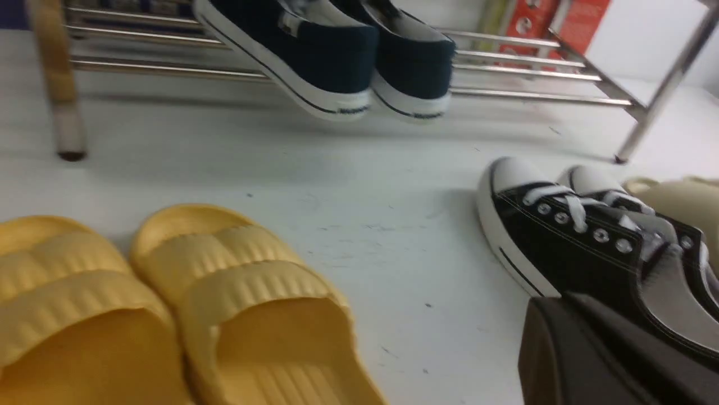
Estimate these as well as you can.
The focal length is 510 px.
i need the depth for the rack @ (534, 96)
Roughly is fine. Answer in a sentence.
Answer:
The distance from the camera to the rack @ (534, 96) is 23 in.
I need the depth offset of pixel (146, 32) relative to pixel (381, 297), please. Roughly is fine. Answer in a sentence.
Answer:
The camera's distance to pixel (146, 32) is greater than its distance to pixel (381, 297) by 6 in.
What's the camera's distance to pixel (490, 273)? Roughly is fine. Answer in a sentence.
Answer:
The camera sees pixel (490, 273) at a depth of 17 in.
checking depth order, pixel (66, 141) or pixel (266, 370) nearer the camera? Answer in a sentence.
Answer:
Of pixel (66, 141) and pixel (266, 370), nearest the camera position is pixel (266, 370).
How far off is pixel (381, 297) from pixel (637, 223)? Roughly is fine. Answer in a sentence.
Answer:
The 3D distance between pixel (637, 223) and pixel (381, 297) comes to 8 in.
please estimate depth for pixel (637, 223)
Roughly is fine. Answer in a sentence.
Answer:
The camera sees pixel (637, 223) at a depth of 16 in.
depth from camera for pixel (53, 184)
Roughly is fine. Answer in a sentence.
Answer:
Along the camera's viewing axis, pixel (53, 184) is 15 in out.
